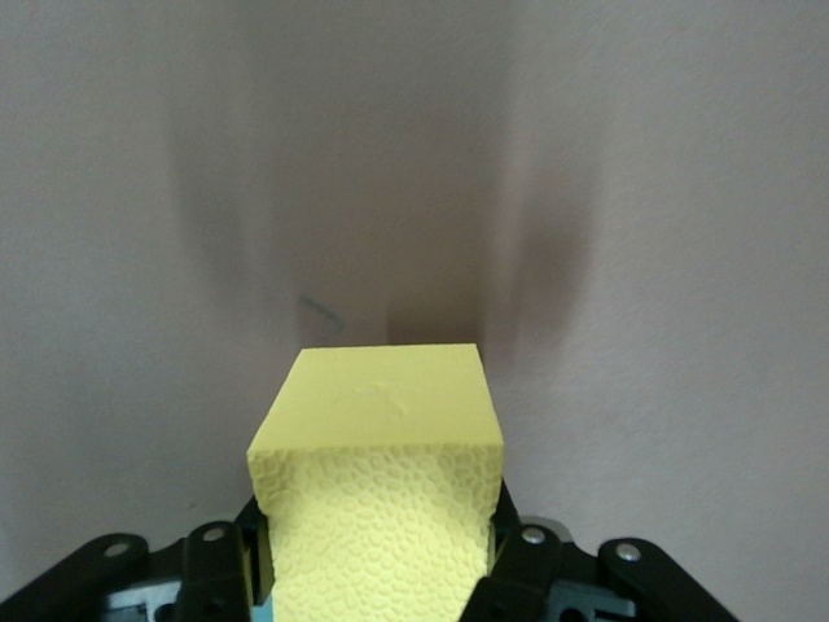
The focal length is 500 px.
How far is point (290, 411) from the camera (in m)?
0.129
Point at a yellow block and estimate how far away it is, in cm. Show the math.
Pixel: (376, 454)
Endpoints: (253, 483), (499, 483)
Size in the image = 499 - 253 = 246 px
True size ≈ 5.8 cm
Depth = focal length × true size / size in the image = 500 × 5.8 / 246 = 11.8 cm
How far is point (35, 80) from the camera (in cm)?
18.4
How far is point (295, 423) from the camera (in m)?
0.124
